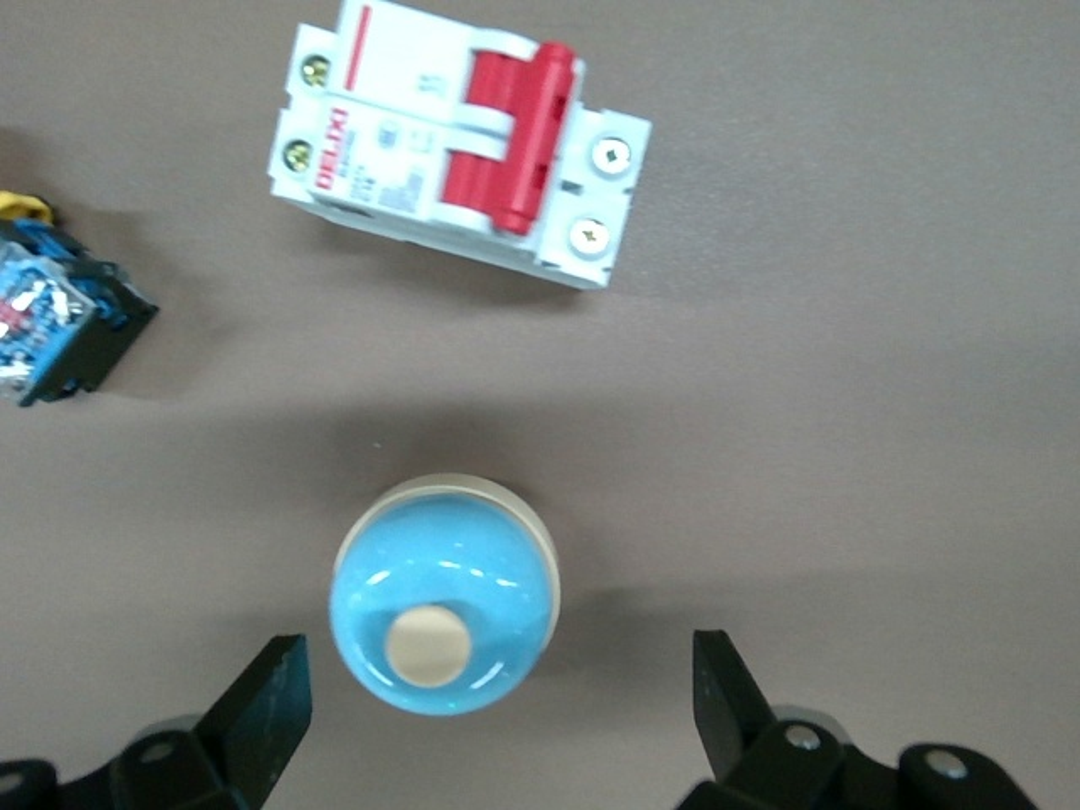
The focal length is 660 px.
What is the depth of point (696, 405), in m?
0.186
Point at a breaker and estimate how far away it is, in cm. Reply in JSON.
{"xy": [459, 145], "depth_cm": 11.3}
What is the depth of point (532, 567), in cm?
16.8
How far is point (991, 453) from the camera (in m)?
0.188
